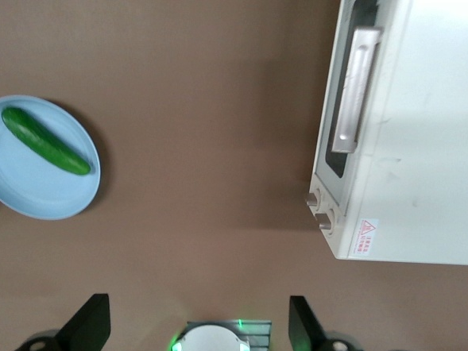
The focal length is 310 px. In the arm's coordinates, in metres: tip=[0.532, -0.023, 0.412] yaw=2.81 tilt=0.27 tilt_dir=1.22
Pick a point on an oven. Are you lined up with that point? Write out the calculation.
Oven: at (420, 159)
Going straight down, the gripper lands at: (220, 129)
Offset right in the image ~ 0.231 m
Offset up in the image ~ 0.003 m
Image right, in the arm's axes = (cos(yaw), sin(yaw)) = (cos(2.81), sin(2.81)) = (-0.946, 0.326)
Image up, in the arm's axes = (-sin(yaw), cos(yaw)) = (-0.326, -0.946)
Move = offset right * image right + offset up * image up = 0.231 * (-0.946, 0.326) + 0.003 * (-0.326, -0.946) = (-0.220, 0.072) m
New position = tip + move = (0.532, -0.023) + (-0.220, 0.072) = (0.312, 0.049) m
Distance to move = sqrt((-0.220)**2 + 0.072**2) = 0.231 m
Lined up (within 0.02 m)? 0.231 >= 0.02, so no
